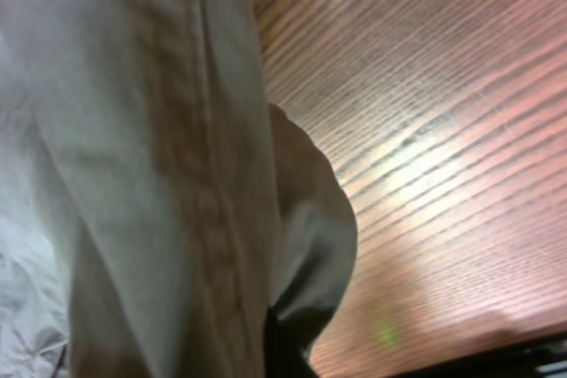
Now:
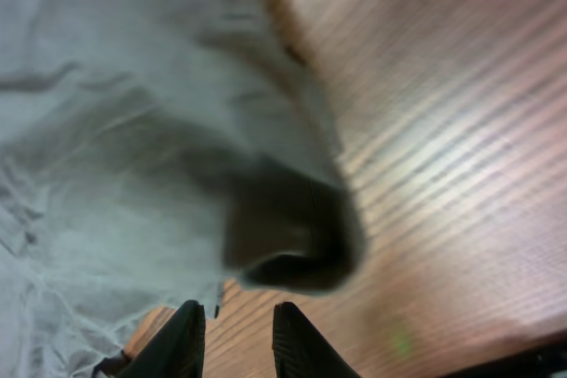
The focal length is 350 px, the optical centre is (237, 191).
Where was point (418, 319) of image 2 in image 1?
[418, 309]
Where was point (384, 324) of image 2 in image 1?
[384, 314]
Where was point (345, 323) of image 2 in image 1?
[344, 311]
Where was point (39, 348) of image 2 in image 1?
out of view
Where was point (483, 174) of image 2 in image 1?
[519, 165]
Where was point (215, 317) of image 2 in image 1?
hidden
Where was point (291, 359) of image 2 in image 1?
on the gripper
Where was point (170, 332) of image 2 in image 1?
on the gripper
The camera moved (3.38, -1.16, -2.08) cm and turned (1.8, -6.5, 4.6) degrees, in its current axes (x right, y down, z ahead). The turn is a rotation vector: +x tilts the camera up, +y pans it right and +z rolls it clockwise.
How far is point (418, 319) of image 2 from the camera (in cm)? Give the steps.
In image 1: (418, 309)
Lens distortion: small
Without the rotation = (418, 309) rotated by (-1.8, 6.5, -4.6) degrees = (485, 312)
Shift in x = 485 − 418 = 67 px
Pixels from centre = 485 − 237 = 248 px
Depth = (focal length × move right − pixels from centre × move ahead) / shift = (350 × 3.38 − 248 × (-2.08)) / 67 = (1183 − (-515.84)) / 67 = 1698.84 / 67 = 25.4 cm
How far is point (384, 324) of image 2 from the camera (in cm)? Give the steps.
In image 1: (384, 314)
Lens distortion: small
Without the rotation = (384, 314) rotated by (-1.8, 6.5, -4.6) degrees = (446, 319)
Shift in x = 446 − 384 = 62 px
Pixels from centre = 446 − 237 = 209 px
Depth = (focal length × move right − pixels from centre × move ahead) / shift = (350 × 3.38 − 209 × (-2.08)) / 62 = (1183 − (-434.72)) / 62 = 1617.72 / 62 = 26.1 cm
